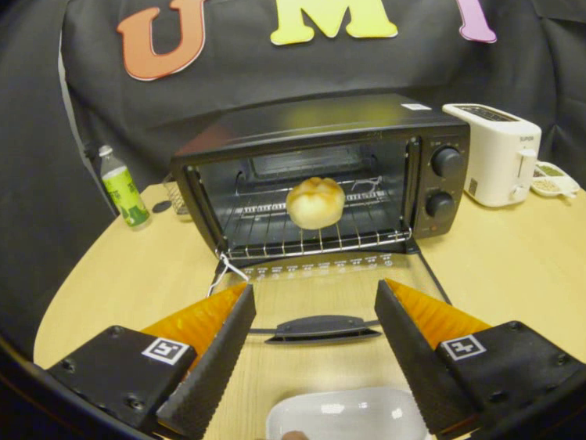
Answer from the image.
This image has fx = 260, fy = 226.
Does the round bun have a width larger than 20 cm? Return a boolean.
False
What depth does the camera see the black toaster oven at? Tell me briefly.
24.3 cm from the camera.
